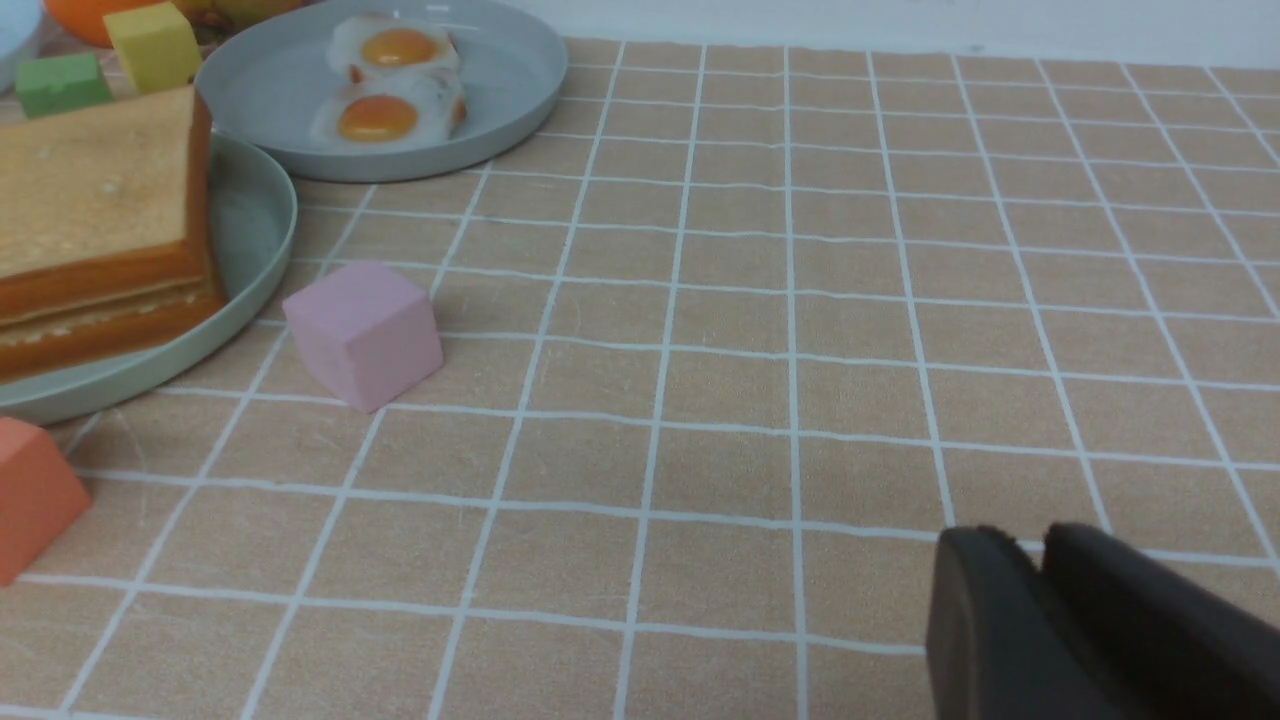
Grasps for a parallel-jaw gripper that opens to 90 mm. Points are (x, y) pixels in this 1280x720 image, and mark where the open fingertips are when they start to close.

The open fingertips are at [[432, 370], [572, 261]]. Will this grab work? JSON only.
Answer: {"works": false, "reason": "finger_hits_object"}

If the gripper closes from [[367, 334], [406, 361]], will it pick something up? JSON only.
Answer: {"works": false, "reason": "too_narrow"}

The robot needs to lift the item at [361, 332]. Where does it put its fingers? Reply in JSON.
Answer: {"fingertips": [[305, 412], [444, 313]]}

